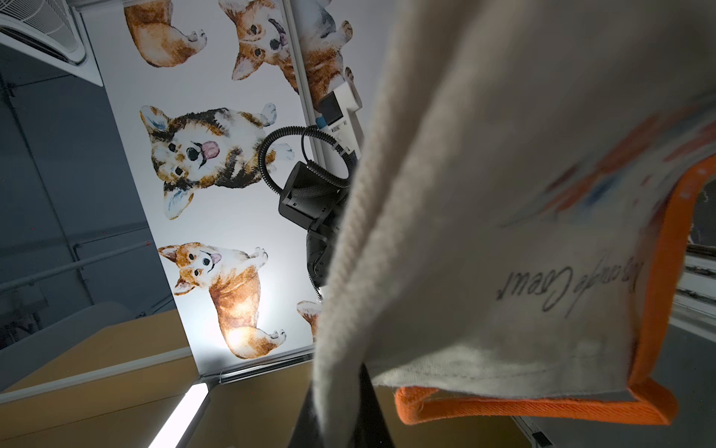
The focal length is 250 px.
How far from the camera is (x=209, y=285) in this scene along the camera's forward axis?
808 mm

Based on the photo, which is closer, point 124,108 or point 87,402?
point 124,108

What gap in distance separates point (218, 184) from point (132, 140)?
0.27m

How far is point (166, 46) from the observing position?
2.256 feet

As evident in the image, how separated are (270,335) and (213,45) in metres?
0.83

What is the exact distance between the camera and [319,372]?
0.07 m

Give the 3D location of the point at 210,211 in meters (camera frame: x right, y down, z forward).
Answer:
(-0.420, -0.046, 0.767)

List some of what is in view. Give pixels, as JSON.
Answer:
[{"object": "hanging cloth", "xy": [504, 195]}]

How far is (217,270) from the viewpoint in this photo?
80.1 cm

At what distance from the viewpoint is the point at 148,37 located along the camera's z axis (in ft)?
2.24

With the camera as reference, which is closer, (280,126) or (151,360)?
(280,126)

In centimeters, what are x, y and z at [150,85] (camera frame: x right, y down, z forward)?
(-55.5, -37.1, 70.4)

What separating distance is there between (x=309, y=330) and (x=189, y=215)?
0.51m

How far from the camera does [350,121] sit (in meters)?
0.30

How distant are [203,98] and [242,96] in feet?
0.36

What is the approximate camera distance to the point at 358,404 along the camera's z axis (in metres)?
0.07

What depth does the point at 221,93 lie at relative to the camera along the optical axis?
28.02 inches
